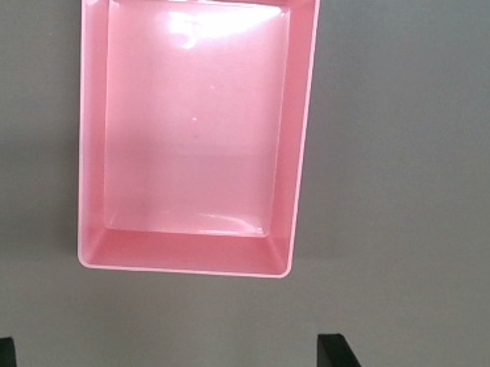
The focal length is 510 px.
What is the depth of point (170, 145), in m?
0.644
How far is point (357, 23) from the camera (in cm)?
61.1
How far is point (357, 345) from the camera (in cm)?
70.4
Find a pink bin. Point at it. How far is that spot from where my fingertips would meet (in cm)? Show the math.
Where the fingertips would meet: at (166, 343), depth ≈ 16.4 cm
Pink bin: at (195, 65), depth ≈ 62.2 cm
Ahead = object depth - fingertip depth = 62.2 - 16.4 = 45.8 cm
Right of the fingertips ≈ 0.5 cm
Down from the fingertips ≈ -17.4 cm
Total distance = √(ahead² + right² + down²) = √(45.8² + 0.5² + (-17.4)²) = 49.0 cm
